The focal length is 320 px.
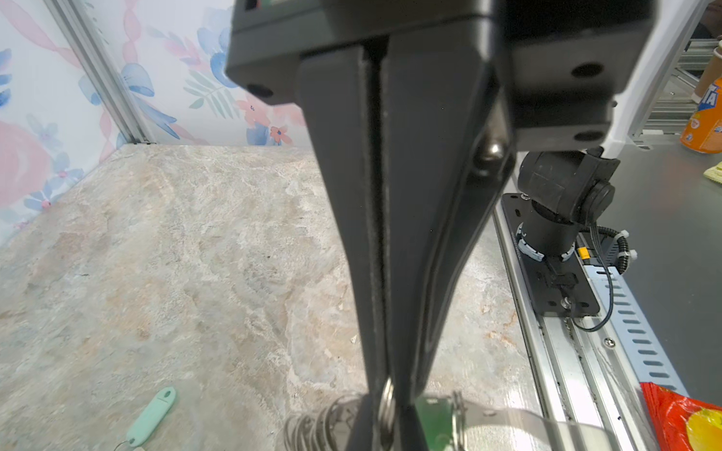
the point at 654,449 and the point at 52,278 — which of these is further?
the point at 52,278

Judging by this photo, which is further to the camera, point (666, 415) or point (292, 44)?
point (666, 415)

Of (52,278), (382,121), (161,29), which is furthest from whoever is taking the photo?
(161,29)

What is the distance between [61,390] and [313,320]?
24.4cm

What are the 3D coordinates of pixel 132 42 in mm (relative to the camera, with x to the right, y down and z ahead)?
(-409, -310, 613)

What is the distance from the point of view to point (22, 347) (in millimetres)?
379

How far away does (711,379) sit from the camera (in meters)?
0.28

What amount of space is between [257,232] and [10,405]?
274mm

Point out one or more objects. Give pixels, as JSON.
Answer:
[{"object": "bright green key tag", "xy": [434, 427]}]

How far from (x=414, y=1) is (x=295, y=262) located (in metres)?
0.38

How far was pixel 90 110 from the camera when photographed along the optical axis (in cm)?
64.0

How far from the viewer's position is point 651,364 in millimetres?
296

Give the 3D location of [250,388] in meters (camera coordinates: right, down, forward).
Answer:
(-0.104, 0.146, 0.322)

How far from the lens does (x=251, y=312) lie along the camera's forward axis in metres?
0.38

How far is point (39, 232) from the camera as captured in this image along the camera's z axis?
0.51 meters

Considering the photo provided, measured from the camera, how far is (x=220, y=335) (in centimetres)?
36.3

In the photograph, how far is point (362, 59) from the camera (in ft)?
0.23

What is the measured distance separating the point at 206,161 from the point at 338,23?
0.60 meters
